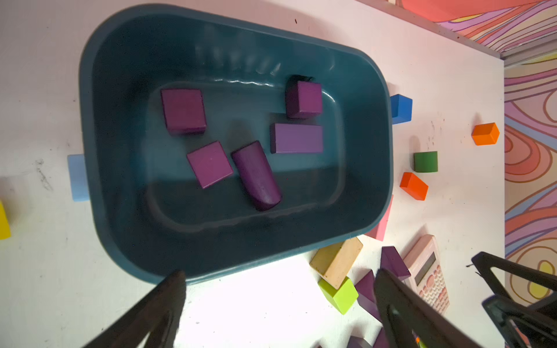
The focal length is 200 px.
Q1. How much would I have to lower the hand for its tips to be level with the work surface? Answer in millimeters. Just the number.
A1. 115

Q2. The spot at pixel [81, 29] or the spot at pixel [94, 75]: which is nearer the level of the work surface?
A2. spot at pixel [81, 29]

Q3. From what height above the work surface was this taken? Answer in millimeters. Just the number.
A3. 200

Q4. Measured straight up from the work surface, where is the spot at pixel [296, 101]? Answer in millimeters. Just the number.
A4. 26

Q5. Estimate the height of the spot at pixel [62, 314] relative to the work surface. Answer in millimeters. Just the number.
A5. 0

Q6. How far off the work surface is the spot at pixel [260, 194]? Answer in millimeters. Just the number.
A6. 28

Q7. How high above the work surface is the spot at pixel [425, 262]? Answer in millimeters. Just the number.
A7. 16

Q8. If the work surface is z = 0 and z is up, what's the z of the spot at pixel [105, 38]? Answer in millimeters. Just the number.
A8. 67

